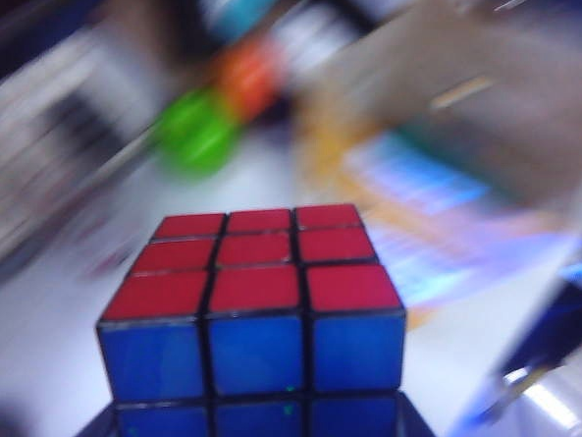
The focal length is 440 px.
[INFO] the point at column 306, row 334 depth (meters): 0.085
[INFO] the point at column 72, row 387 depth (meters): 0.407
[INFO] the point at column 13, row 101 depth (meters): 0.449
